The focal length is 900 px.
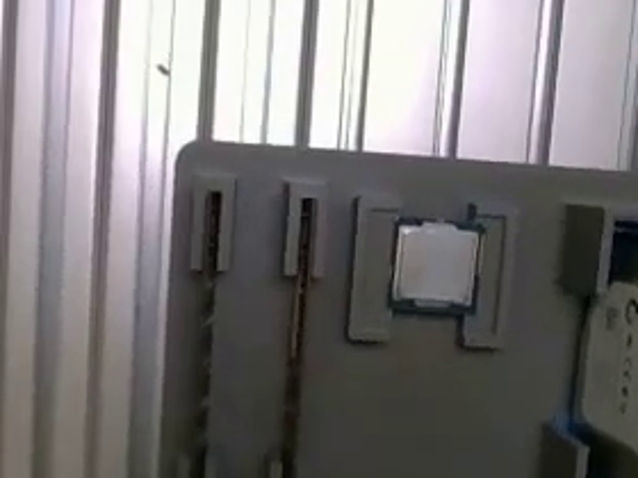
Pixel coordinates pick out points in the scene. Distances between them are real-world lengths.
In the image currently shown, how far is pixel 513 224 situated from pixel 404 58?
81mm

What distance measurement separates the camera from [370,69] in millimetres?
372

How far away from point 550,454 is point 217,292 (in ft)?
0.501

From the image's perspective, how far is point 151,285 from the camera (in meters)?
0.370

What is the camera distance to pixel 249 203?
0.361 meters

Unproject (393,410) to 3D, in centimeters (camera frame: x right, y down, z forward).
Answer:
(3.1, 7.2, 37.5)

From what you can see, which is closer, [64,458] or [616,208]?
[616,208]

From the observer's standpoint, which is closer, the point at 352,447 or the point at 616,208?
the point at 616,208

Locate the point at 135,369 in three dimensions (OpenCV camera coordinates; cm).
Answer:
(-7.7, 5.5, 37.2)

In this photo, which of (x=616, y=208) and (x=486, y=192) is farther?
(x=486, y=192)

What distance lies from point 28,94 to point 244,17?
0.092 meters

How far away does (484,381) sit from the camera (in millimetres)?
378

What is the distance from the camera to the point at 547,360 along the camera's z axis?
380 mm

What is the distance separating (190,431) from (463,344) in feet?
0.386

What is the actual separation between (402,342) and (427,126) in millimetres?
90

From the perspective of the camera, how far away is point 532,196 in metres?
0.375

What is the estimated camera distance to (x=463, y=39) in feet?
1.228

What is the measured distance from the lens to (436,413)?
1.236 ft

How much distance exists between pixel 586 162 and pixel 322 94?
0.374 ft

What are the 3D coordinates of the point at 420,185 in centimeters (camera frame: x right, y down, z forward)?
(4.1, -2.1, 36.8)

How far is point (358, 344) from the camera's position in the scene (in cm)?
37.1
